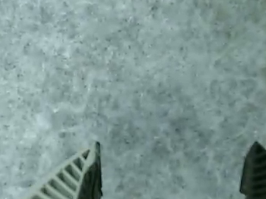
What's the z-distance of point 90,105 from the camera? Around 14.1 centimetres.
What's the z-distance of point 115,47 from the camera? Around 14.0 centimetres.
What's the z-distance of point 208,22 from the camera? Around 14.0 centimetres.
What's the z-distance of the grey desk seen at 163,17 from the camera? Around 14.0 centimetres.
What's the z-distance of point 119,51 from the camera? Around 14.0 centimetres.
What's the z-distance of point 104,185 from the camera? Around 14.3 centimetres.
